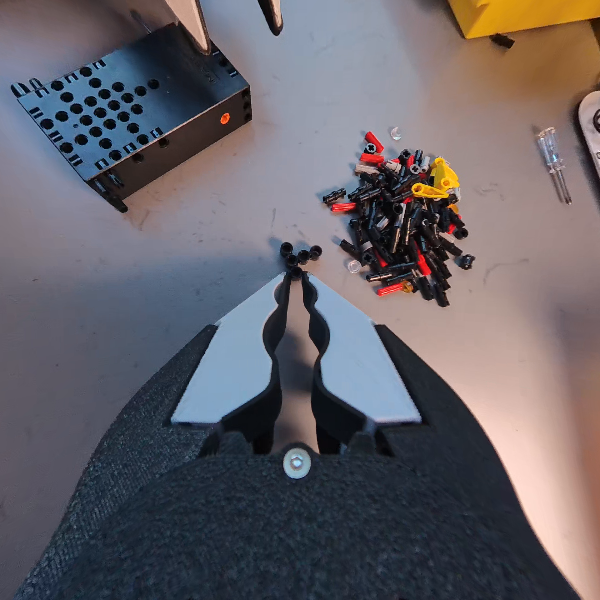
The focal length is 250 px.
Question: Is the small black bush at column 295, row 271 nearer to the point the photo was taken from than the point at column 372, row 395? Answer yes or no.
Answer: No.

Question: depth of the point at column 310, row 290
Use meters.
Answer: 0.122 m.

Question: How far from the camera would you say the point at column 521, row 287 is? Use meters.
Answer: 0.176 m.

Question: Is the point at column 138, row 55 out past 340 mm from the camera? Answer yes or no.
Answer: No.

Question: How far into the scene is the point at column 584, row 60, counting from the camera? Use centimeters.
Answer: 21.9 cm.

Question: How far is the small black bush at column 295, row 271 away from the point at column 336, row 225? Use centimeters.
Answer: 4.4 cm.

